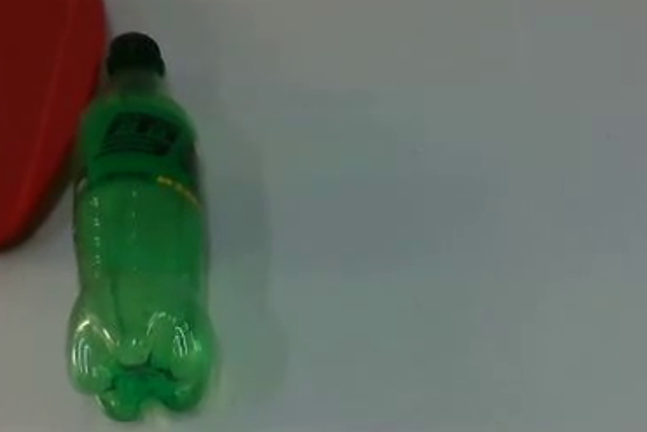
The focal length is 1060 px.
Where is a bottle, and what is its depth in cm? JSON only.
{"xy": [142, 336], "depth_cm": 44.6}
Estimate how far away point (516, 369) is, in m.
0.489
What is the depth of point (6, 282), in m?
0.529
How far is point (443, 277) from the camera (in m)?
0.527
